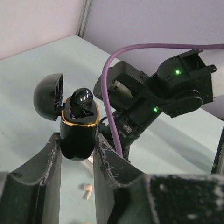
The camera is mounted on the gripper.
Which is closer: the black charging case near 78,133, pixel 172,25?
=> black charging case near 78,133
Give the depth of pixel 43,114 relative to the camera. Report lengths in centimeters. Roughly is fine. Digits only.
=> 11
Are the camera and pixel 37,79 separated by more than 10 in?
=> Yes.
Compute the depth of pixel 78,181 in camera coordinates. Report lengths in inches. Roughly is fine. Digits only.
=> 17
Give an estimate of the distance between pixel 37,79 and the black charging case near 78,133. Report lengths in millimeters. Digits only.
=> 554
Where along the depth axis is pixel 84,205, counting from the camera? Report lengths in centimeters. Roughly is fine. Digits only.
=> 40
